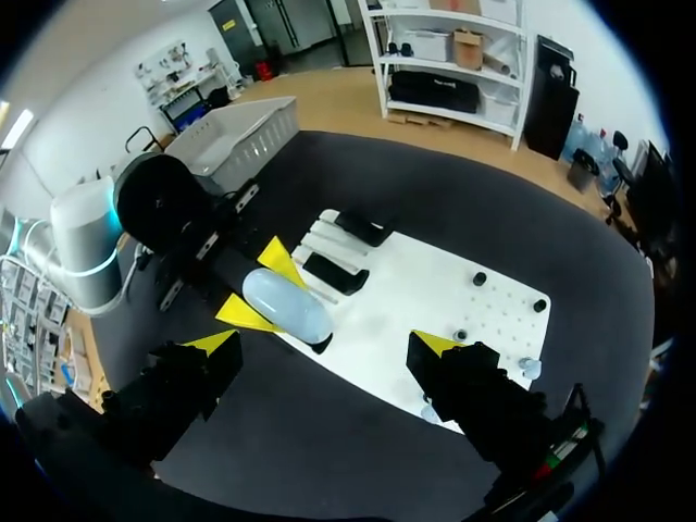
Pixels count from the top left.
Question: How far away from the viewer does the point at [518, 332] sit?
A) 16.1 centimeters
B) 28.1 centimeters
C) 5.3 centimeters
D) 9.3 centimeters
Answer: A

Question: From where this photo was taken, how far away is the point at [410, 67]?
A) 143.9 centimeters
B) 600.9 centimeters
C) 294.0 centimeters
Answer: A

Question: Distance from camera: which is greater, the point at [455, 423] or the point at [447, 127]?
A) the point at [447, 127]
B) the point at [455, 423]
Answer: A

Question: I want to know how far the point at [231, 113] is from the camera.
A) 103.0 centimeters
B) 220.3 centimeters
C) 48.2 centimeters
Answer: C

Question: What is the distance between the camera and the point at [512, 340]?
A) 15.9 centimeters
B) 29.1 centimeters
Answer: A

